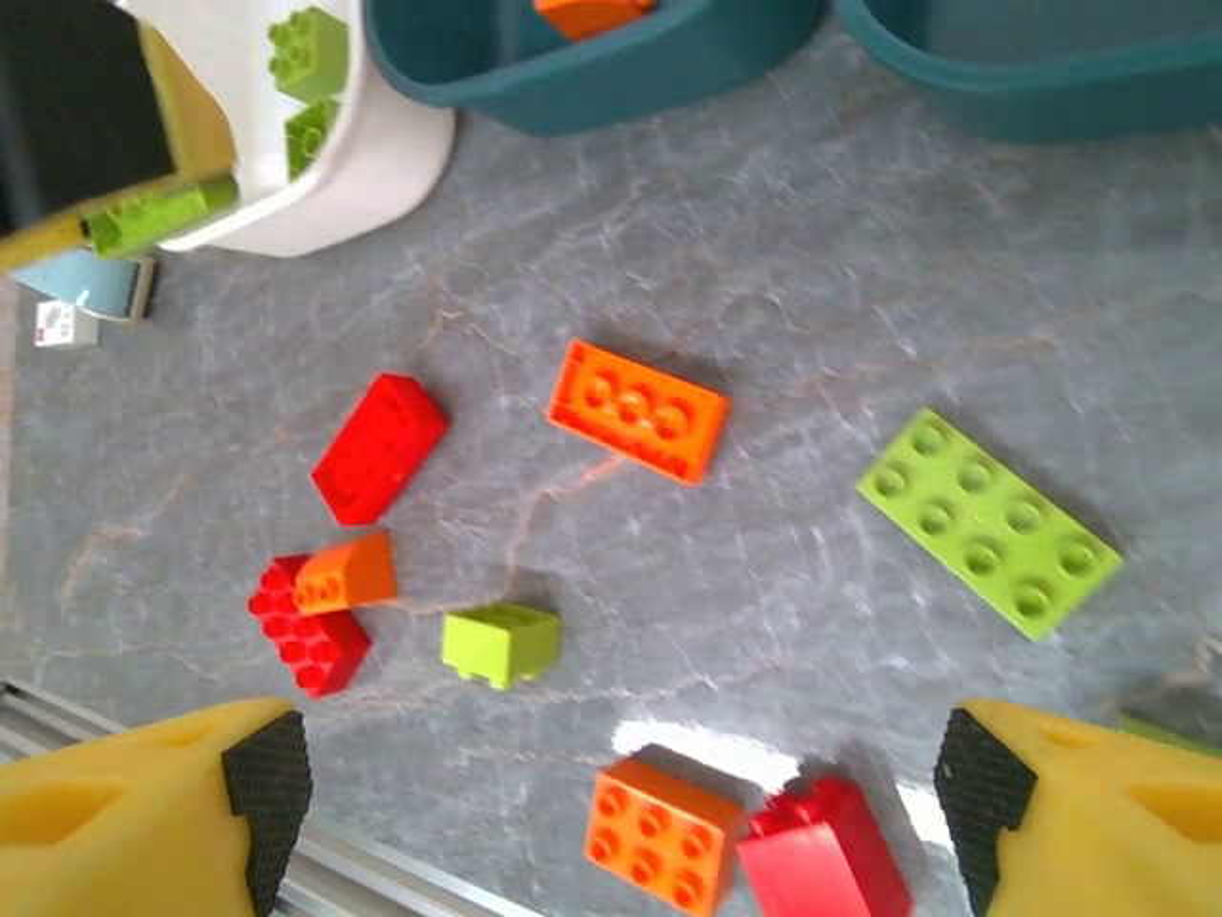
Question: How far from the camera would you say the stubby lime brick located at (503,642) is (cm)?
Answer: 26.6 cm

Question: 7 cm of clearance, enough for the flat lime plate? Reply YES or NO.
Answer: YES

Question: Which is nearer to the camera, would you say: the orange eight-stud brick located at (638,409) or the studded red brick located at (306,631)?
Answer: The orange eight-stud brick

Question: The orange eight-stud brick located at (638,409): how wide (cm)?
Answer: 3.2 cm

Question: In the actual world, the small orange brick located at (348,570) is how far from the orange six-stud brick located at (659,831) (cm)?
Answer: 16.8 cm

